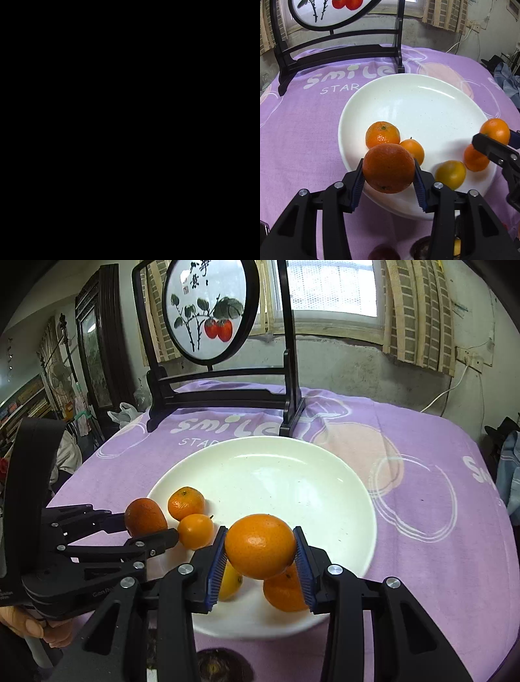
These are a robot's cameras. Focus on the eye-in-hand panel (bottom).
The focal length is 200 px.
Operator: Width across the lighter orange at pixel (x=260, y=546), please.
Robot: approximately 1.4 in
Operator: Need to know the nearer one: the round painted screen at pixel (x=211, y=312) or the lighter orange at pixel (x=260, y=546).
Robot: the lighter orange
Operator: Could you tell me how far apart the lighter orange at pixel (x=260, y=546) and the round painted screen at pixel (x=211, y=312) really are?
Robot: approximately 14.7 in
